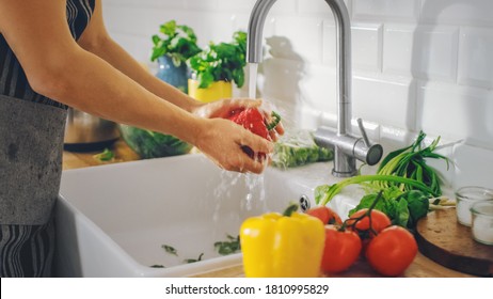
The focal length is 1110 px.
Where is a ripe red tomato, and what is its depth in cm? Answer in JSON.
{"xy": [392, 251], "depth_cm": 125.8}
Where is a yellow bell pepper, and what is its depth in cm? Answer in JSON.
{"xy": [282, 245], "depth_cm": 120.1}
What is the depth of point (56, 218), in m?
1.637
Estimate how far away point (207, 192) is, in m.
1.877
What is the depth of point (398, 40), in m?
1.627
